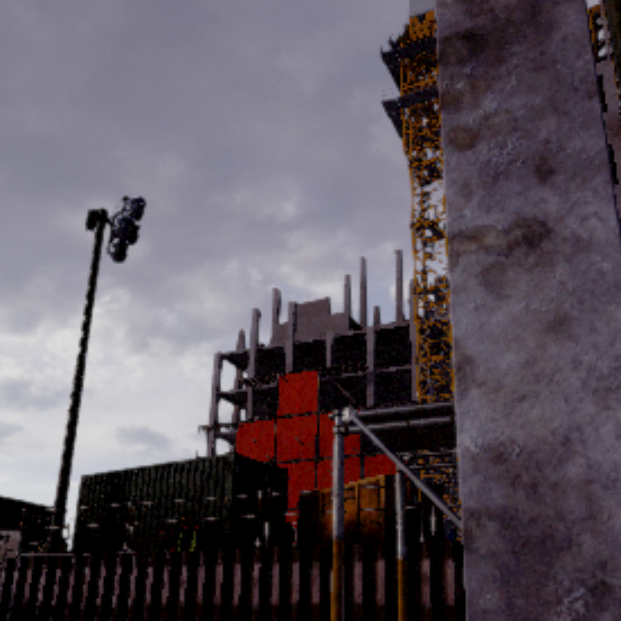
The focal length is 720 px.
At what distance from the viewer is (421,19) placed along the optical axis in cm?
5858

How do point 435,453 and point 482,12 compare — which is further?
point 435,453

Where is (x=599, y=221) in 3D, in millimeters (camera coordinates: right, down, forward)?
(1012, -303, 2531)

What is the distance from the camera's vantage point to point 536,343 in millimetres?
2455

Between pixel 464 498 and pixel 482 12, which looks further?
pixel 482 12

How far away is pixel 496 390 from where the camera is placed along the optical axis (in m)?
2.45

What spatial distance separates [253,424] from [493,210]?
6126cm

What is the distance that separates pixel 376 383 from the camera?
212ft

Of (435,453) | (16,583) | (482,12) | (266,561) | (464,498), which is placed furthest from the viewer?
(16,583)

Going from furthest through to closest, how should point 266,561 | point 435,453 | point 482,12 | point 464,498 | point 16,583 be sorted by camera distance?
point 16,583, point 266,561, point 435,453, point 482,12, point 464,498

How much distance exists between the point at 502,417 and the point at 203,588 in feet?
51.5

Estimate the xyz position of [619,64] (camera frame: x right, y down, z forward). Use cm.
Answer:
(369, -290, 876)

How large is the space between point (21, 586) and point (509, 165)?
20.0 m

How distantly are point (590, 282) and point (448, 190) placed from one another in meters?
0.69

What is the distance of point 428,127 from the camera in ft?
191

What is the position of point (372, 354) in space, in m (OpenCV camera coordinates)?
(5.47, 3.99, 62.57)

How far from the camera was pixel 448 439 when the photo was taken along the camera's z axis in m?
6.50

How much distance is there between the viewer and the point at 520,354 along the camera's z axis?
2.46 metres

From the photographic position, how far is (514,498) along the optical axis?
2280 mm

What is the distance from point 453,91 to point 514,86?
0.25 m

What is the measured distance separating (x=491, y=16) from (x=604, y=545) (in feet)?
7.13

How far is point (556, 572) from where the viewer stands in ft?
7.01

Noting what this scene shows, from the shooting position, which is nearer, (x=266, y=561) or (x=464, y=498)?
(x=464, y=498)
